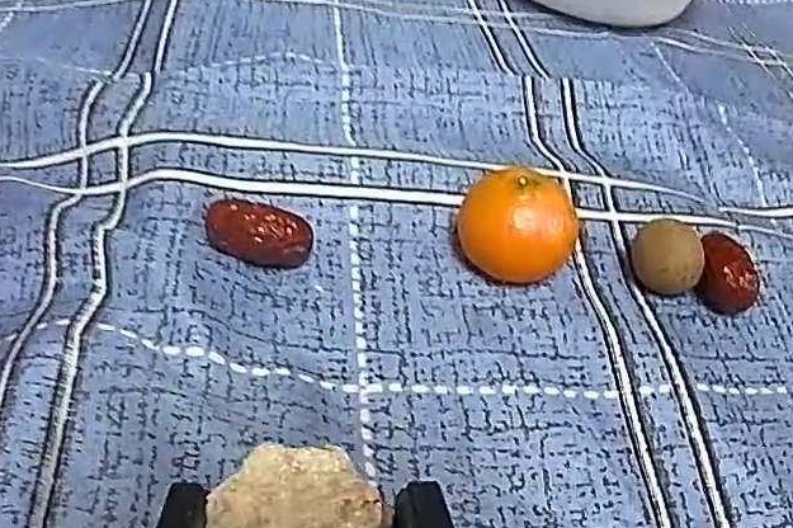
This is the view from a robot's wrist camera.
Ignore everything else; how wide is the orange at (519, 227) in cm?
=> 3.3
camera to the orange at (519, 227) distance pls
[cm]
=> 20.3
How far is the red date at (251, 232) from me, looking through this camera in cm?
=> 20.9
